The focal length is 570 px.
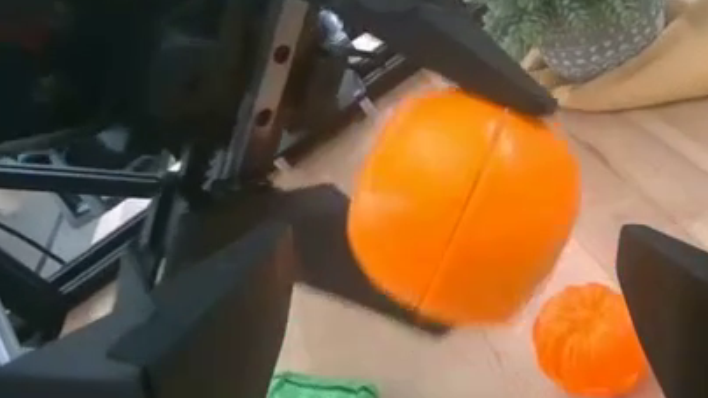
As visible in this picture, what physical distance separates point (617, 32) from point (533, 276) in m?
0.296

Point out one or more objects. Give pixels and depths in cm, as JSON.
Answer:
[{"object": "small tangerine", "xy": [589, 341], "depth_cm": 24.4}]

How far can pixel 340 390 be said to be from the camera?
31.6cm

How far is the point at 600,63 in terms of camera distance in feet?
1.213

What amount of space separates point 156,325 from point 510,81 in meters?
0.091

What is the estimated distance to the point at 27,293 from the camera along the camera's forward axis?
24.92 inches

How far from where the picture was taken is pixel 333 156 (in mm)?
565

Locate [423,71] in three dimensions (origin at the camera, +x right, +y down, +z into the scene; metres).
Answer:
(0.073, -0.133, 0.581)

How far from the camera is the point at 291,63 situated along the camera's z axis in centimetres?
17.3

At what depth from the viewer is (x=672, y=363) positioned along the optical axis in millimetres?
88

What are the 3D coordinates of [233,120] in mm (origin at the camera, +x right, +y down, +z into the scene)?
(-36, -24, 176)

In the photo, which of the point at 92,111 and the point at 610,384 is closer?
the point at 92,111

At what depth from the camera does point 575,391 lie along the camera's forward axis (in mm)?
249

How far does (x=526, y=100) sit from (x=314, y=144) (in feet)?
1.593

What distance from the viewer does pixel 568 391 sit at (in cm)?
25.3

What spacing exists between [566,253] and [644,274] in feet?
0.795

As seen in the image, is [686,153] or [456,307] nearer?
[456,307]

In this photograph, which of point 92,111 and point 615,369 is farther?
point 615,369
